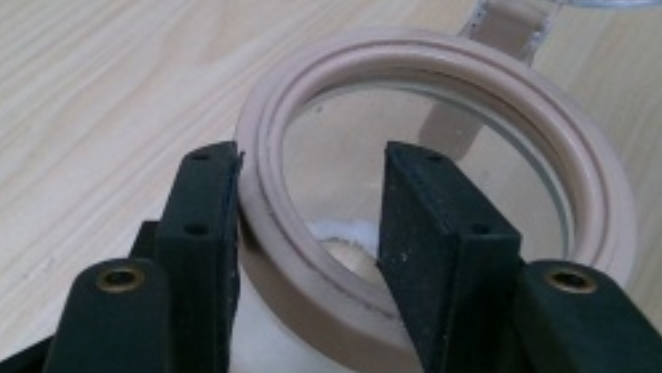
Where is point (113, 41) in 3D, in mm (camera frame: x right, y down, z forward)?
(-96, -64, 247)

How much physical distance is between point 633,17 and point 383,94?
230 mm

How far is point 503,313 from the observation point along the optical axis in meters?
0.081

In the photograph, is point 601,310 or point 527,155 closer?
point 601,310

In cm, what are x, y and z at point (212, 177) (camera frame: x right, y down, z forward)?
(-2.0, -0.2, 9.5)

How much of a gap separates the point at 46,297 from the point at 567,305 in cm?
16.3

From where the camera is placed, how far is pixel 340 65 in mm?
138

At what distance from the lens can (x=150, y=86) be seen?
9.31 inches

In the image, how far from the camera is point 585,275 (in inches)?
3.04

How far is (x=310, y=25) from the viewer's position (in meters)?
0.274

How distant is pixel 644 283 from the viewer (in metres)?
0.222

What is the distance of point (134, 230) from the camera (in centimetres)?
19.8

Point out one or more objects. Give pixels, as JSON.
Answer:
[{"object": "pinkish seal ring", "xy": [433, 113]}]

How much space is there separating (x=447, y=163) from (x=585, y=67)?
21.6 cm

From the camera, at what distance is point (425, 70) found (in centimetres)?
14.3

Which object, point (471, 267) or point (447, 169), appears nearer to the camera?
point (471, 267)

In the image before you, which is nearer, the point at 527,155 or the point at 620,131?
the point at 527,155

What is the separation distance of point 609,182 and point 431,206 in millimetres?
54
